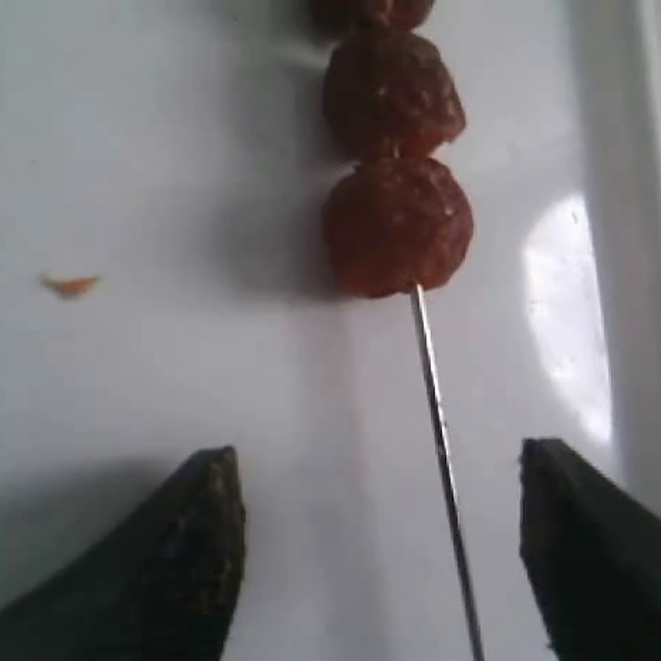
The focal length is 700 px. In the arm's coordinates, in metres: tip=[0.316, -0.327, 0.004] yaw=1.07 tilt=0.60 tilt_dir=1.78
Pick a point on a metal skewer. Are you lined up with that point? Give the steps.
Metal skewer: at (424, 337)
Going straight down, the gripper lands at: (330, 474)
Gap right in the image ≈ 0.020 m
Gap up in the image ≈ 0.027 m
Image right, in the arm's axes = (cos(yaw), sin(yaw)) = (cos(1.07), sin(1.07)) = (0.480, 0.877)
Image up, in the arm's axes = (-sin(yaw), cos(yaw)) = (-0.877, 0.480)
Move = gap right × image right + gap up × image up = 0.020 × (0.480, 0.877) + 0.027 × (-0.877, 0.480) = (-0.014, 0.030) m
Goal = tip + move = (0.316, -0.327) + (-0.014, 0.030) = (0.302, -0.297) m
Length of the move = √((-0.014)² + 0.030²) = 0.033 m
Lined up (within 0.02 m)? 0.033 ≥ 0.02, so no
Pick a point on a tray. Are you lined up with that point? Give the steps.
Tray: at (137, 142)
Going straight down, the gripper lands at: (330, 474)
Gap right in the image ≈ -0.036 m
Gap up in the image ≈ 0.062 m
Image right, in the arm's axes = (cos(yaw), sin(yaw)) = (cos(1.07), sin(1.07)) = (0.480, 0.877)
Image up, in the arm's axes = (-sin(yaw), cos(yaw)) = (-0.877, 0.480)
Move = gap right × image right + gap up × image up = -0.036 × (0.480, 0.877) + 0.062 × (-0.877, 0.480) = (-0.072, -0.002) m
Goal = tip + move = (0.316, -0.327) + (-0.072, -0.002) = (0.244, -0.329) m
Length of the move = √((-0.072)² + (-0.002)²) = 0.072 m
Lined up (within 0.02 m)? 0.072 ≥ 0.02, so no
